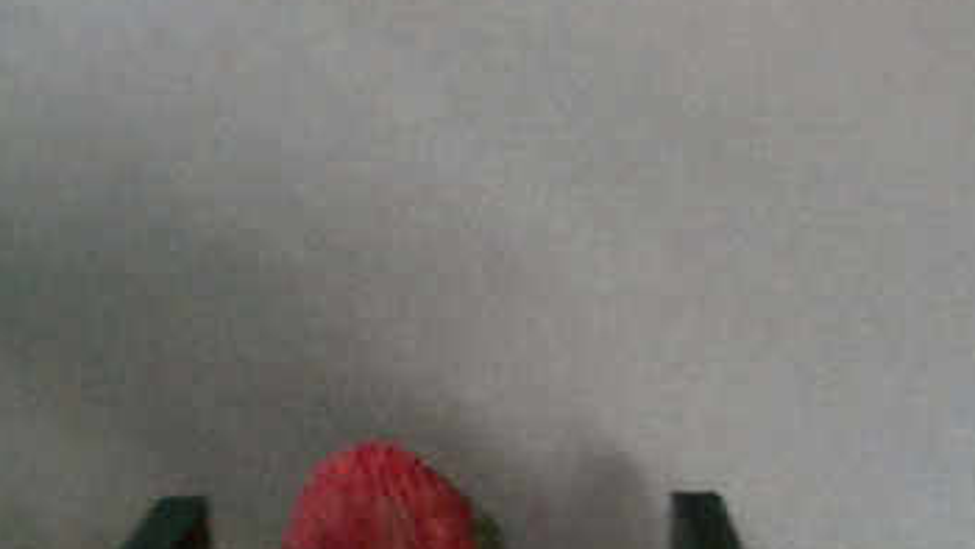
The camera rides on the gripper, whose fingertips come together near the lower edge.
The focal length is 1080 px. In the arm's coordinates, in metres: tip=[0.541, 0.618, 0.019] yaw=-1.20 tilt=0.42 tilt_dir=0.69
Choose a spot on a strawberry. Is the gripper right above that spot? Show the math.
Strawberry: at (380, 547)
Going straight down, the gripper lands at: (445, 534)
Offset right in the image: about -0.009 m
Offset up in the image: about -0.002 m
Image right, in the arm's axes = (cos(yaw), sin(yaw)) = (cos(-1.20), sin(-1.20)) = (0.362, -0.932)
Image up, in the arm's axes = (-sin(yaw), cos(yaw)) = (0.932, 0.362)
Move = offset right * image right + offset up * image up = -0.009 * (0.362, -0.932) + (-0.002) * (0.932, 0.362) = (-0.005, 0.008) m
Goal = tip + move = (0.541, 0.618) + (-0.005, 0.008) = (0.536, 0.626) m
Distance to move = sqrt((-0.005)^2 + 0.008^2) = 0.009 m
Lined up (within 0.02 m)? 0.009 < 0.02, so yes
